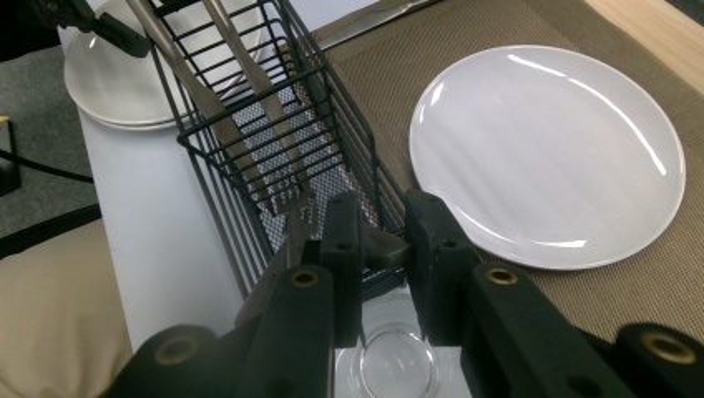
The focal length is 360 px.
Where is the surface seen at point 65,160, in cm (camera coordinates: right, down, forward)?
(-94.3, -12.6, 118.1)

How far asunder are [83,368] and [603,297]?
465 mm

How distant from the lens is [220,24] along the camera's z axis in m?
0.216

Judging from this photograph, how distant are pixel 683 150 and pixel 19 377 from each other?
61.7 centimetres

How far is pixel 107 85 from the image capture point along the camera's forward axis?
35.6 cm

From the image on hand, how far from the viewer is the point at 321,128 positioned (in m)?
0.311

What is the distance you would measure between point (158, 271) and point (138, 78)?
20.2cm

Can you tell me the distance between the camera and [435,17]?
37.0 centimetres

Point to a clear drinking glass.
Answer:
(397, 362)

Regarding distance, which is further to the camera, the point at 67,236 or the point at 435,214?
the point at 67,236

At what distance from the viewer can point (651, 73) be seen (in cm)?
31.8

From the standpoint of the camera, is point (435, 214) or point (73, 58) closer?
point (435, 214)

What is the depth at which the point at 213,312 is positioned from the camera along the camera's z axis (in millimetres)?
270

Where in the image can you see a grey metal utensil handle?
[382,247]

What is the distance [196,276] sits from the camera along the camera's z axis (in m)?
0.282

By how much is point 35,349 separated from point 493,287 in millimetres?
449

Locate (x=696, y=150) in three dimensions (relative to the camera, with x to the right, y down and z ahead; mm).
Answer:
(275, -38, 285)

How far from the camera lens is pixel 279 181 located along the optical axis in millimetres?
259

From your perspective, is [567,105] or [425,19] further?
[425,19]
